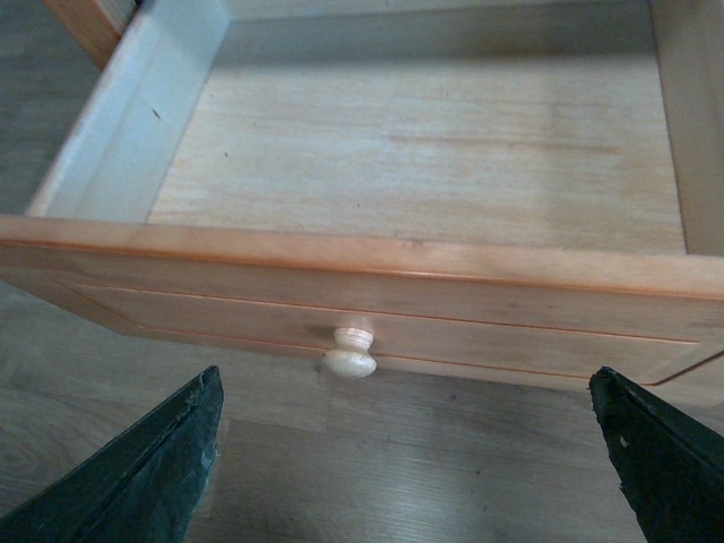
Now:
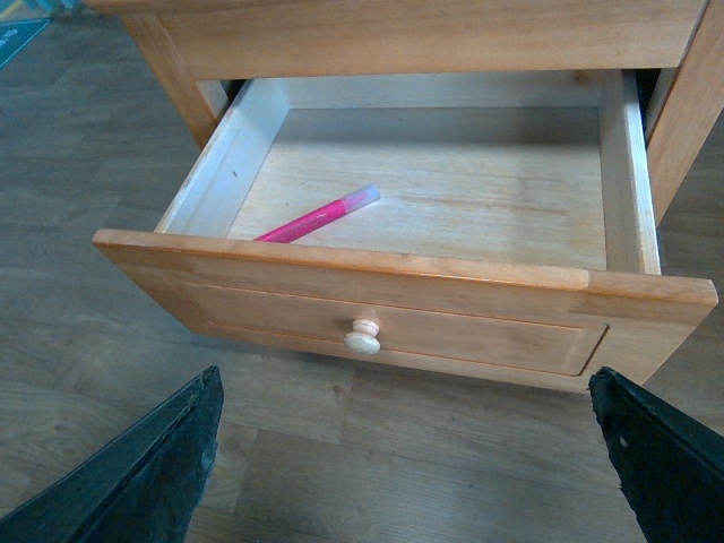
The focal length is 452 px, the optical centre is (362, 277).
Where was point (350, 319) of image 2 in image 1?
[329, 327]
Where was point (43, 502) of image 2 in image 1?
on the gripper
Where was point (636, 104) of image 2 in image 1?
out of view
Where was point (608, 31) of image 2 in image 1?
out of view
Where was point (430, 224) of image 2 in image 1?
[431, 174]
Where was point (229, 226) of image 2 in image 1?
[156, 189]
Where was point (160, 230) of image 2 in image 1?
[35, 207]
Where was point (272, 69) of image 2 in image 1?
out of view
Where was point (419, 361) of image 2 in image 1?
[427, 367]
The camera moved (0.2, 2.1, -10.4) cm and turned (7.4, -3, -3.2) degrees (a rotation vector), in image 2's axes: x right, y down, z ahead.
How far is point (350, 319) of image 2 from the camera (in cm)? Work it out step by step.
Match in image 1: (329, 327)
Lens distortion: small
With the camera's turn undone = (329, 327) rotated by (-7.4, 3, 3.2) degrees = (348, 386)
Shift in y = 386 - 319 = 67 px
Pixels from centre = 386 - 277 = 109 px
Depth = (focal length × move down - pixels from centre × move ahead) / shift = (452 × 2.1 - 109 × (-10.4)) / 67 = (949.2 - (-1133.6)) / 67 = 2082.8 / 67 = 31.1 cm
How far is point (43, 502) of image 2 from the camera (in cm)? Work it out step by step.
Match in image 1: it moves with the camera, so can't triangulate
Depth ≈ 6.1 cm
